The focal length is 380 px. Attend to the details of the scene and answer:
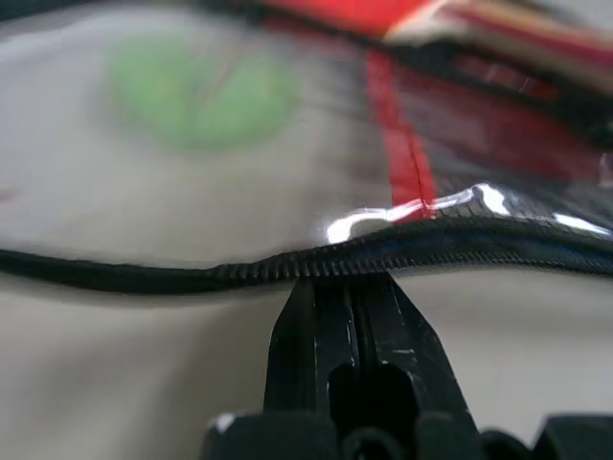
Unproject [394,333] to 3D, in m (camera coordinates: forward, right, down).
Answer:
(0.065, 0.015, 0.017)

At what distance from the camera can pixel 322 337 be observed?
0.205ft

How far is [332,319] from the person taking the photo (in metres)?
0.066

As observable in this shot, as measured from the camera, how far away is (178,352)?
87 millimetres

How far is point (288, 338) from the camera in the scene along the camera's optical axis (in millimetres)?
63

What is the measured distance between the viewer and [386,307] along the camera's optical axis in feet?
0.226

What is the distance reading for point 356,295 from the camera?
70 millimetres

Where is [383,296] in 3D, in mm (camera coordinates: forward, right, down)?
(70, 14, 12)

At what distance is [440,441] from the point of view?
0.174 feet

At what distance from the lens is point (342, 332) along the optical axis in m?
0.064

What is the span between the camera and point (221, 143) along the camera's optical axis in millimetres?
149

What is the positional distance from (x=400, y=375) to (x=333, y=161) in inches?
3.77

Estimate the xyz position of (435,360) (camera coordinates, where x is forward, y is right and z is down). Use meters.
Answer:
(0.061, 0.021, 0.021)
